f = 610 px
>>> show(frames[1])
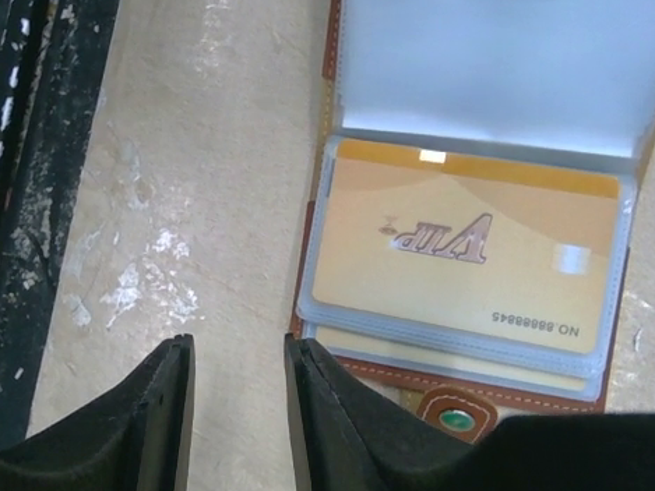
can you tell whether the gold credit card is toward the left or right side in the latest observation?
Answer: right
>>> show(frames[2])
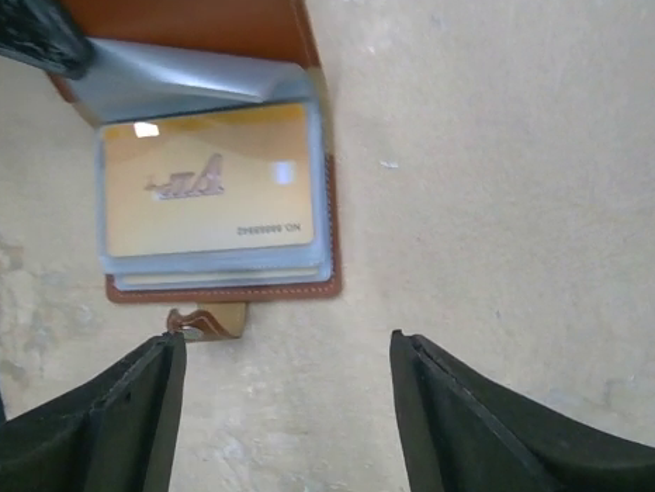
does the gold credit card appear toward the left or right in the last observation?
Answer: left
